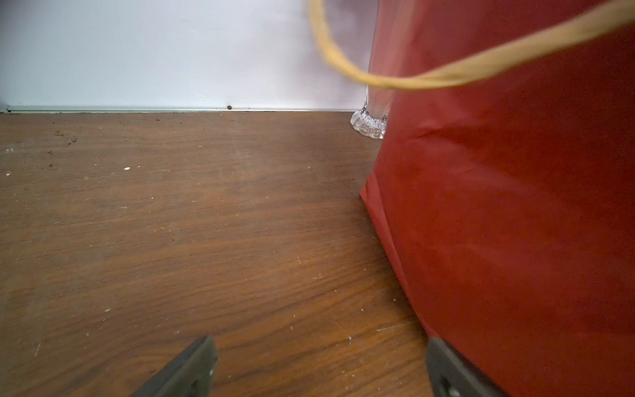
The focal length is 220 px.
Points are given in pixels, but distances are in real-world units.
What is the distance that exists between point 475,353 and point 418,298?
0.053 meters

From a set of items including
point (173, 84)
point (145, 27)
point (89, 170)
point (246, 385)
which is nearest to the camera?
point (246, 385)

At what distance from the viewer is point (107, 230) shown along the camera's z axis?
219mm

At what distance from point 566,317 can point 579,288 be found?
1.6 centimetres

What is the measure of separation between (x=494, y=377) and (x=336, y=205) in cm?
20.5

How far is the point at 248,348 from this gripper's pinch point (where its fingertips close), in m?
0.110

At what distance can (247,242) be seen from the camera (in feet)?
0.774

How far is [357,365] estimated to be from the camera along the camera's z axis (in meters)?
0.181

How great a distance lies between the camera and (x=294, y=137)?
1.238ft

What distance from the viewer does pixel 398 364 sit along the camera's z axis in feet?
0.613

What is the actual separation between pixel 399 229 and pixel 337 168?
0.537 ft

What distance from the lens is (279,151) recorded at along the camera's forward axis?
0.345 meters

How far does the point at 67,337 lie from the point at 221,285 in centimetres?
10.7

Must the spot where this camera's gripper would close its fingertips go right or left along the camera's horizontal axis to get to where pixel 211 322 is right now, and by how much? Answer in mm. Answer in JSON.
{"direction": "left", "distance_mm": 88}

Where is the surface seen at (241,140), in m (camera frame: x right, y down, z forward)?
(-0.118, -0.100, 0.347)

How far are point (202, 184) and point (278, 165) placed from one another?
0.103 meters

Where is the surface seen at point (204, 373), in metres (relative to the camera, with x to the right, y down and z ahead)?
(-0.044, 0.060, 0.086)

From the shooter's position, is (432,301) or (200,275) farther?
(200,275)

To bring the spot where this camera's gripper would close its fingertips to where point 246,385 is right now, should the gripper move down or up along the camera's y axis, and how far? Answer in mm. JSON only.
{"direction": "down", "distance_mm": 70}

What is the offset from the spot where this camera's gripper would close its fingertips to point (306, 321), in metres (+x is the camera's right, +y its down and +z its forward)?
(-0.010, 0.042, 0.101)

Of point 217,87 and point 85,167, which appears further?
point 217,87

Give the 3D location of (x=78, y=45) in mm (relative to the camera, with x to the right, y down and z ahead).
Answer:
(-326, -211, 304)

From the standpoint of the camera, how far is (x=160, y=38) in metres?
0.329

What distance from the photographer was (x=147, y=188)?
260 millimetres

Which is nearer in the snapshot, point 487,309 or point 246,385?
point 487,309

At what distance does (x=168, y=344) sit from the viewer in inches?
6.66

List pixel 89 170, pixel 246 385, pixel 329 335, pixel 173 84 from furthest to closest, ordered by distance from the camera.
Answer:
1. pixel 173 84
2. pixel 89 170
3. pixel 329 335
4. pixel 246 385
